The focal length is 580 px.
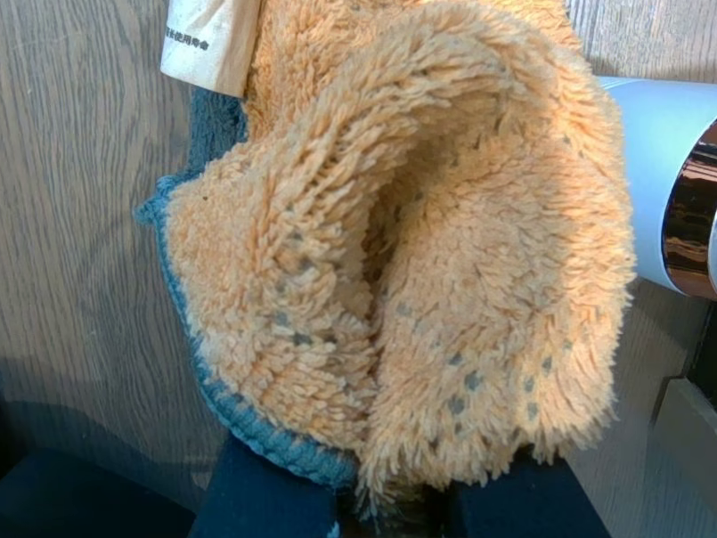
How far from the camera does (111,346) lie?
0.45 meters

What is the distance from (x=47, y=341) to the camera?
0.45 m

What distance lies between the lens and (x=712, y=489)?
1.416 feet

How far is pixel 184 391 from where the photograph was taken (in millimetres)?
471

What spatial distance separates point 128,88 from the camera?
0.37 m

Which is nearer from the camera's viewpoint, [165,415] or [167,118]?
[167,118]

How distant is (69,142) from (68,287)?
0.11 metres

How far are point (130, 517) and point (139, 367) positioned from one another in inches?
5.22

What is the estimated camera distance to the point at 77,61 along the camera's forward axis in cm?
36.5

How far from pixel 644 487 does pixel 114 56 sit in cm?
55.5

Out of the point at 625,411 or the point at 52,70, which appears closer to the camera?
the point at 52,70

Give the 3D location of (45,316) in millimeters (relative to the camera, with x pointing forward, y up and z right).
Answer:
(440, -38, -250)

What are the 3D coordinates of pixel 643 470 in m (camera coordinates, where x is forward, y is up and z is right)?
(0.514, -0.179, 0.251)

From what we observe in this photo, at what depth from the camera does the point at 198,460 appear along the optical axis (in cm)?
49.8

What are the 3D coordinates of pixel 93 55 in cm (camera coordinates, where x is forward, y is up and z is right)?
(36.3, 13.8, -17.2)

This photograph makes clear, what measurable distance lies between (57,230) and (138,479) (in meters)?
0.24

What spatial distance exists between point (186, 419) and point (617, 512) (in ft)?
1.32

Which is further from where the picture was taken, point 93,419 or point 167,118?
point 93,419

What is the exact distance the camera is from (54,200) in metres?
0.40

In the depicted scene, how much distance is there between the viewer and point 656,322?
46.1 centimetres

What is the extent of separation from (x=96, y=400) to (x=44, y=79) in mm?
260
